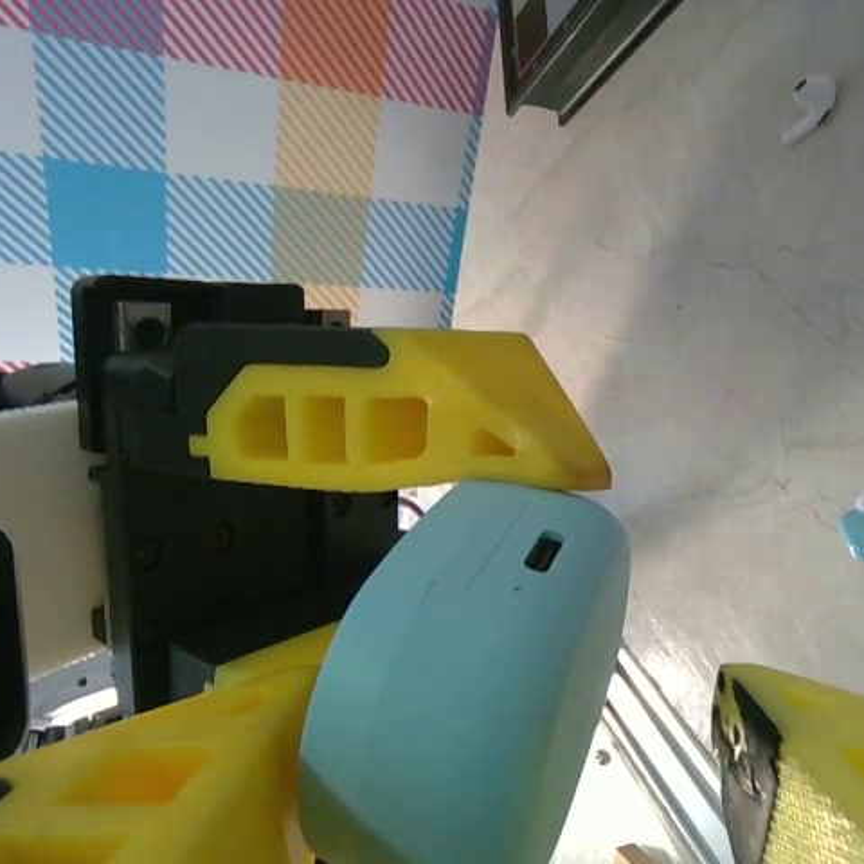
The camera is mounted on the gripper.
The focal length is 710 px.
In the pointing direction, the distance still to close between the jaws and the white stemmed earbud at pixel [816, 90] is 25.0 cm.
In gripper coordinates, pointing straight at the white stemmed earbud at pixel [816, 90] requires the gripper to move up.
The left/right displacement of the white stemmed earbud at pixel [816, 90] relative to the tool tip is 12.2 cm right.
